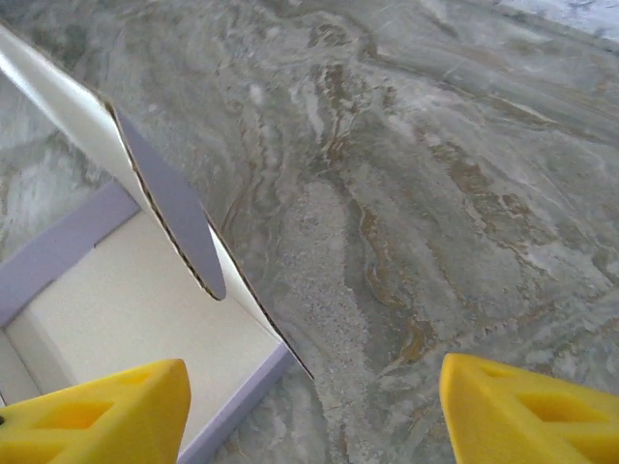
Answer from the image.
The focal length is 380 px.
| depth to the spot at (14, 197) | 362 mm. |
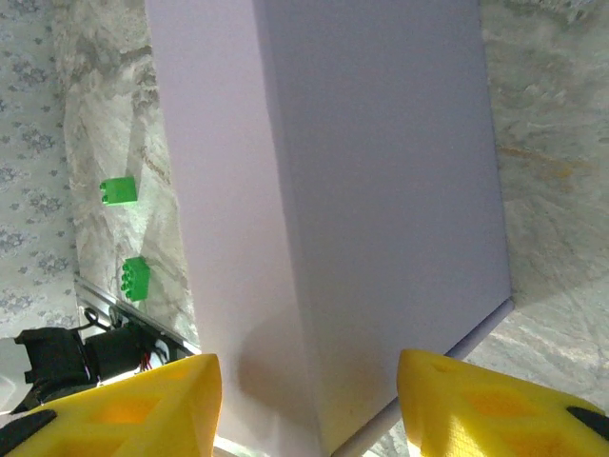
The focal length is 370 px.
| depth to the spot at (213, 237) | 95 mm. |
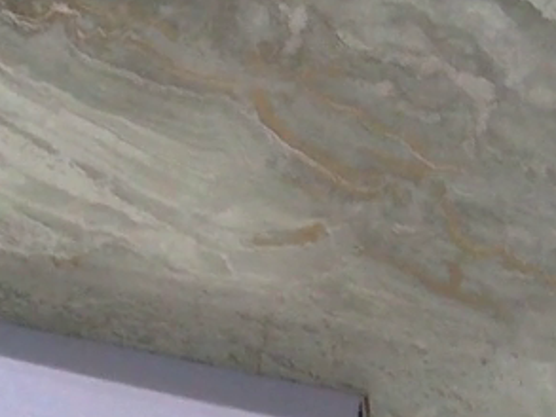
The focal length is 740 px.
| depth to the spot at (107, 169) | 257 mm. |
